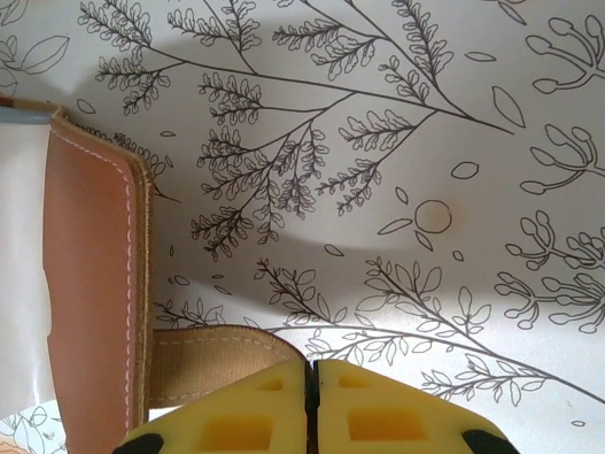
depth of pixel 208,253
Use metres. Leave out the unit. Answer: 0.135
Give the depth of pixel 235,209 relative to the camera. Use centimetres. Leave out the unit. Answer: 12.9
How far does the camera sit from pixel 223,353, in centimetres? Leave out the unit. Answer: 12.0
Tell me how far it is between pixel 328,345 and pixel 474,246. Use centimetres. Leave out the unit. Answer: 5.0
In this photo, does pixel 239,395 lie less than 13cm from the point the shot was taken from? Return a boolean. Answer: true
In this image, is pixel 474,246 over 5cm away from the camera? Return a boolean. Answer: true
